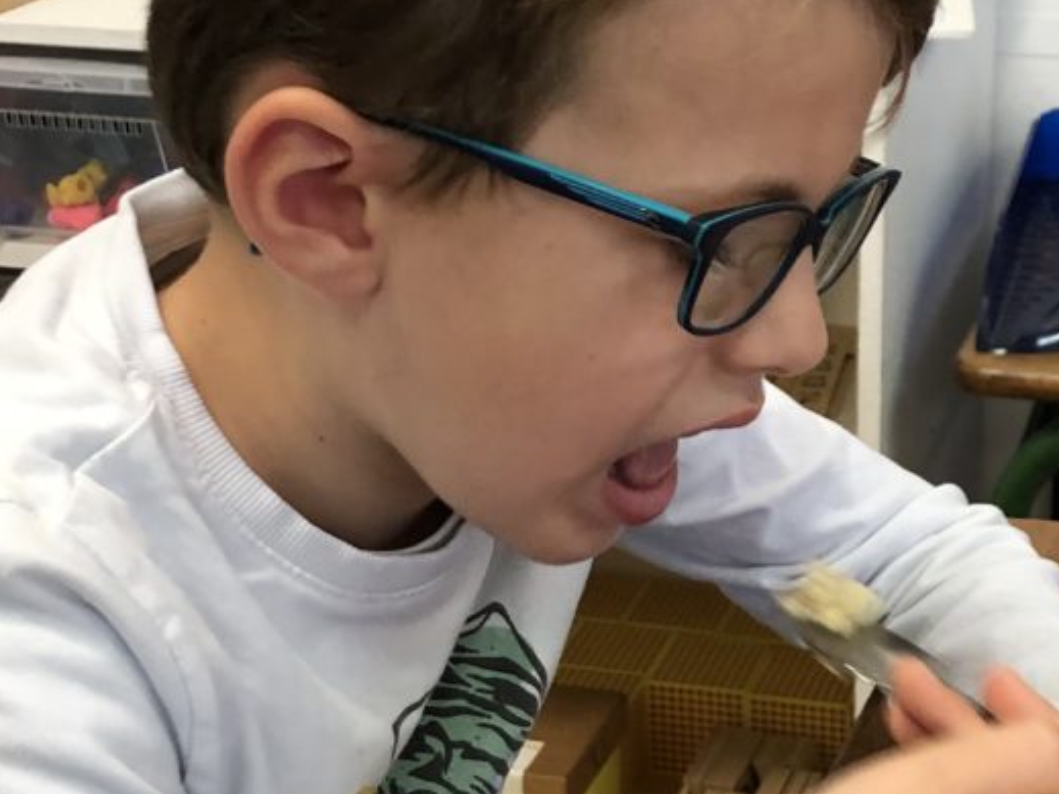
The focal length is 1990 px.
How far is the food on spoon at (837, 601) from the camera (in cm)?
88.0
